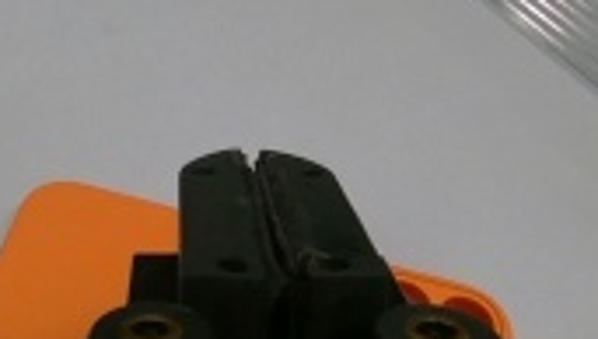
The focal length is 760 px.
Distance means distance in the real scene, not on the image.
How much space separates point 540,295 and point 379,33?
0.139 metres

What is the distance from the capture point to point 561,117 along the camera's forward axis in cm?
33.9

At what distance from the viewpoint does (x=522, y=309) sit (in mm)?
260

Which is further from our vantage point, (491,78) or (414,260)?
(491,78)

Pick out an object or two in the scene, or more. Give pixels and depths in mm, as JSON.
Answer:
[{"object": "orange case", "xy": [43, 270], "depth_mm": 208}]

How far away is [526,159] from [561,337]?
0.273ft

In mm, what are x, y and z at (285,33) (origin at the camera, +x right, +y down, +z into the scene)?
(-7, -58, 330)

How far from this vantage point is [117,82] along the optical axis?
28.2 centimetres

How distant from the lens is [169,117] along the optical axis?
0.277 m

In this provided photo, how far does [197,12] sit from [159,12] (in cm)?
1.7

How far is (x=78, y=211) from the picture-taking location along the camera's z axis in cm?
22.5

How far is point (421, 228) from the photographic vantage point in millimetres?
273

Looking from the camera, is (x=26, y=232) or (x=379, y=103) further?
(x=379, y=103)

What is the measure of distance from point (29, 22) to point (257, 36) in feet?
0.305

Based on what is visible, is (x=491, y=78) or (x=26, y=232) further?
(x=491, y=78)

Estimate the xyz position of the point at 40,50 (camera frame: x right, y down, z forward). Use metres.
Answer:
(-0.099, -0.045, 0.282)

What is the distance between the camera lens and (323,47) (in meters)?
0.331

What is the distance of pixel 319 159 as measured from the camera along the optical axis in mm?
284
